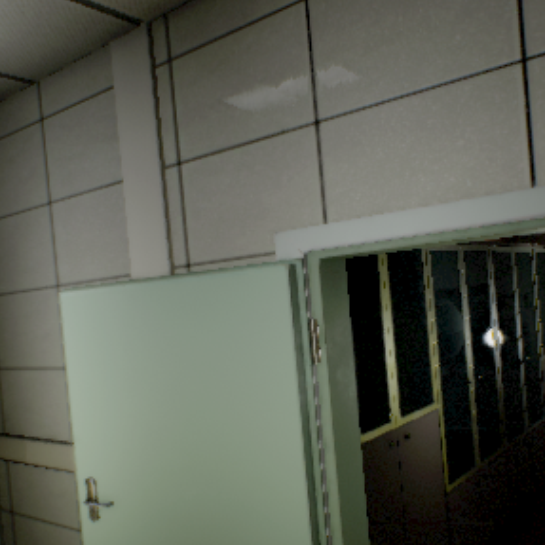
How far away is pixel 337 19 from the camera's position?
2386 millimetres

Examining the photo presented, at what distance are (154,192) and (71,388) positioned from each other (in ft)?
3.66

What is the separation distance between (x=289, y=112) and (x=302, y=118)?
8cm

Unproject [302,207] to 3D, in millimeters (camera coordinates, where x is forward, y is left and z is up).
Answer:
(2505, -131, 255)

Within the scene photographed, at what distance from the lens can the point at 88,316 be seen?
312 centimetres

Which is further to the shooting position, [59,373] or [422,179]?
[59,373]

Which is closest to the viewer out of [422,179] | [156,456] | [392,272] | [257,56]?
[422,179]

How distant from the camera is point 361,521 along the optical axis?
2.52 metres

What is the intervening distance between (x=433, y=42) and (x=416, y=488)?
7.92ft

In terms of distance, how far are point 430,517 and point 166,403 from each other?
179 cm

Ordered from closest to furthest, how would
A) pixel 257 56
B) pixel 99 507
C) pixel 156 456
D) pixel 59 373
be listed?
pixel 257 56, pixel 156 456, pixel 99 507, pixel 59 373

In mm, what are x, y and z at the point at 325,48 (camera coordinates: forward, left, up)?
(2421, -215, 861)

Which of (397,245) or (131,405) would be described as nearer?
(397,245)

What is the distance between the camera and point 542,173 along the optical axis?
1.89 meters

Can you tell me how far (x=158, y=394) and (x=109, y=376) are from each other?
339mm

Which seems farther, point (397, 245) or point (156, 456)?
point (156, 456)

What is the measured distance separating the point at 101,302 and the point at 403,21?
188cm

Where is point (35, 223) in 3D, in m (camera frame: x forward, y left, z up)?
(3.80, 1.42, 0.28)

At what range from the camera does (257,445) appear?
2.53 m

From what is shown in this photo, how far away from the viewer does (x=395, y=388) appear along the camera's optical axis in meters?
3.31

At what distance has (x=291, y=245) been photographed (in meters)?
2.52

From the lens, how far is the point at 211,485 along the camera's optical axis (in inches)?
105

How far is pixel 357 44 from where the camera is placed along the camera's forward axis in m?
2.33
